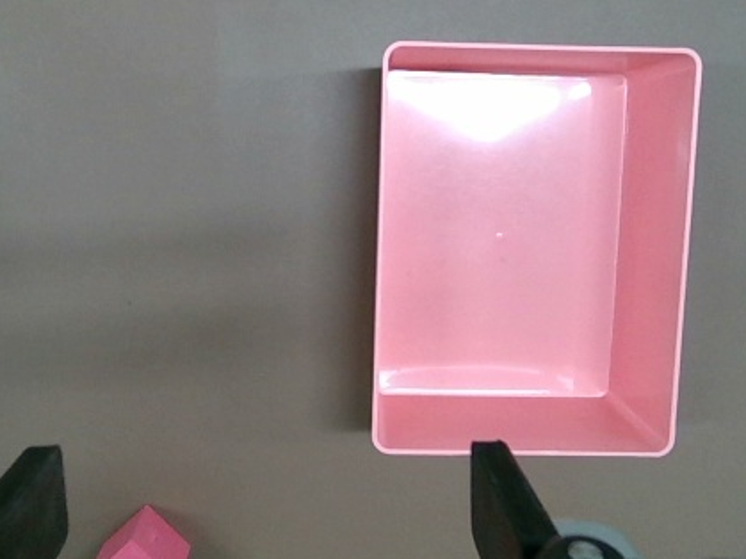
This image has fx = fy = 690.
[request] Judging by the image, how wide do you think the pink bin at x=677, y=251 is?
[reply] The pink bin at x=677, y=251: about 254 mm.
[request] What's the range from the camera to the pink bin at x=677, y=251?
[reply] That's 543 mm.
